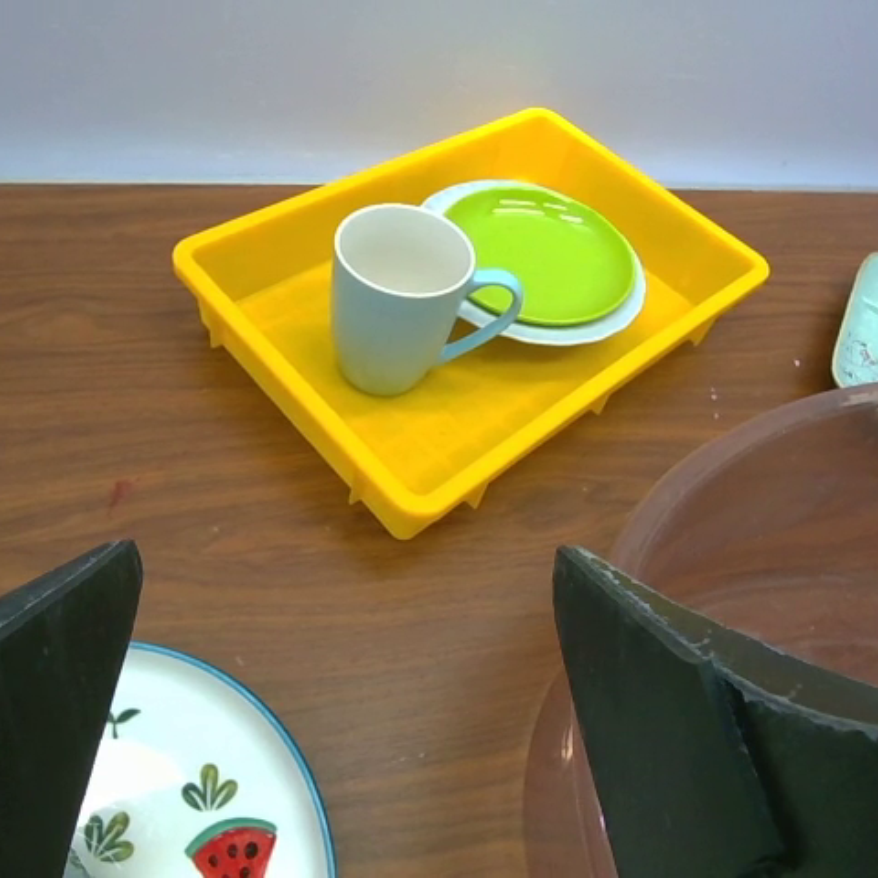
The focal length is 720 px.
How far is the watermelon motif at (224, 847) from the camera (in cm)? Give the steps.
True size ≈ 3.4 cm
Endpoints: (187, 847), (273, 847)
Size in the image = 273 − 187 = 86 px
Depth = focal length × true size / size in the image = 720 × 3.4 / 86 = 28.5 cm
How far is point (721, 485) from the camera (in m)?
0.298
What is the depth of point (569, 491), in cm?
46.4
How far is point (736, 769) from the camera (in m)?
0.073
